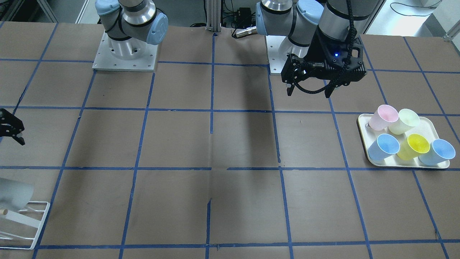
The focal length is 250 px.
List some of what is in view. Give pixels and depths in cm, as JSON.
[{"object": "pink plastic cup", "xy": [385, 114], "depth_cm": 94.2}, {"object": "yellow plastic cup", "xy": [415, 145], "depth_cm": 88.4}]
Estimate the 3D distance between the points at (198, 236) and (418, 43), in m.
1.34
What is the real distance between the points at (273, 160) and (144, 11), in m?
0.66
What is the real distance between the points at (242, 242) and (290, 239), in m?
0.14
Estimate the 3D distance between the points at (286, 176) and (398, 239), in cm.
37.9
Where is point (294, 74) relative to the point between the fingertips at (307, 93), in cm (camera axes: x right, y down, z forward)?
-4.2, -3.7, -3.9
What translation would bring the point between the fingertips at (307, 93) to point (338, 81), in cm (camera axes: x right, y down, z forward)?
5.3, -1.8, -4.9
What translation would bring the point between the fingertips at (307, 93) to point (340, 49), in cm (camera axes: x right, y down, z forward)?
0.8, -5.3, -16.2
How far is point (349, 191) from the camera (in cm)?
83.2
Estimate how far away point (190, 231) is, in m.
0.75
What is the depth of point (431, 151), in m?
0.84
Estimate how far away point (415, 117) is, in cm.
91.0
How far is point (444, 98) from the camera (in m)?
1.05
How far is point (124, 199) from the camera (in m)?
0.79
